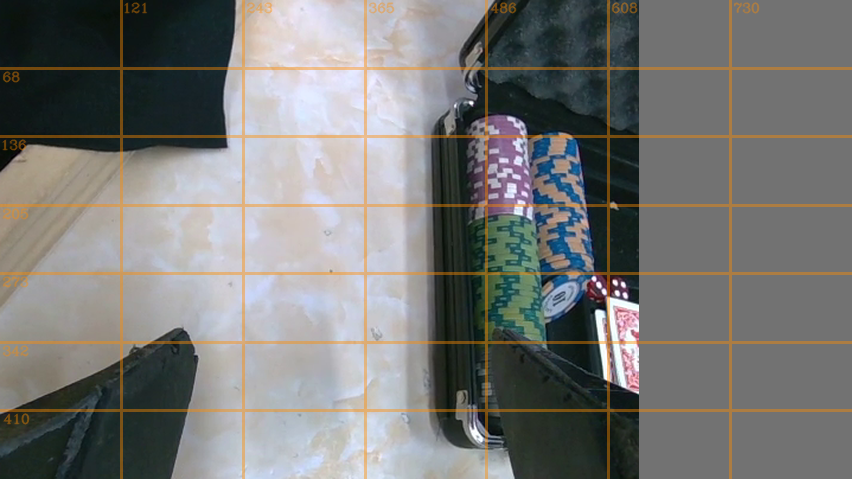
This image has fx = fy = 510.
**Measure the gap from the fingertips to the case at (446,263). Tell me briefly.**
Looks like 15.7 cm.

